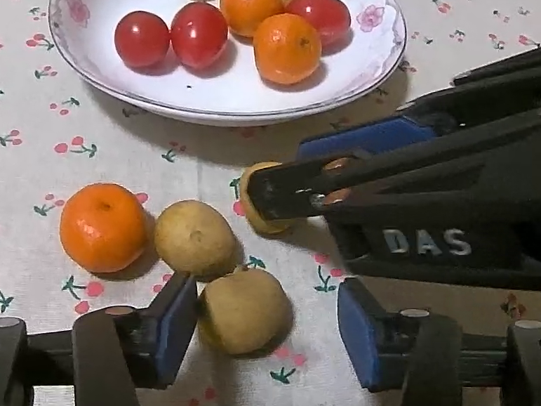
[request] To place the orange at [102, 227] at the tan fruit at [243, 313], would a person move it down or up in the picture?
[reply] down
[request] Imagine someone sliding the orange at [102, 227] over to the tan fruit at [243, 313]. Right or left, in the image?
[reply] right
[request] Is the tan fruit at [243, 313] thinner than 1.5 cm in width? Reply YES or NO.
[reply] NO
